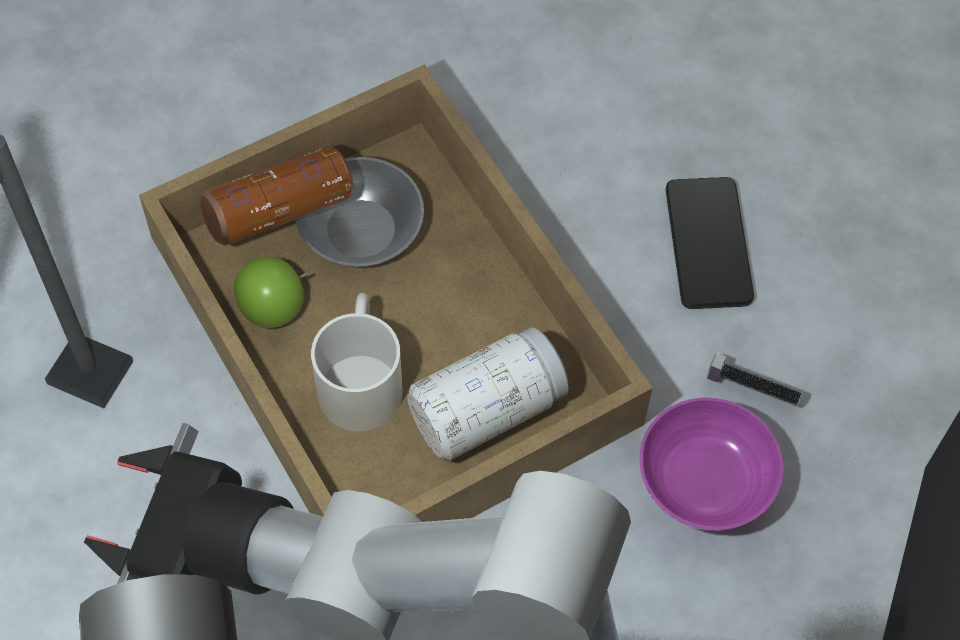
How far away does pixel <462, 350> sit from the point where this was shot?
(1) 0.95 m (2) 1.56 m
2
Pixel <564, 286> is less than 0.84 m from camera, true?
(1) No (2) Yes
1
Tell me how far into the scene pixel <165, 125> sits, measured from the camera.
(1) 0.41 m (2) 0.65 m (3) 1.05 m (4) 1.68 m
4
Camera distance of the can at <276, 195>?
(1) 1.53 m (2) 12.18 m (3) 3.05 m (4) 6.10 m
1
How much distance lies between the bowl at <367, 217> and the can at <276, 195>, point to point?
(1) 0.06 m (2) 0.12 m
2
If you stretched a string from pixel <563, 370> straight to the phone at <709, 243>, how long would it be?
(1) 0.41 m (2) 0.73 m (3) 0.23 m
3
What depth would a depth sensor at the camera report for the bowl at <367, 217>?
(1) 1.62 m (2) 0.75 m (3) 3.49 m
1
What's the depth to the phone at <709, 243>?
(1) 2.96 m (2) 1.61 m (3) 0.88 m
2
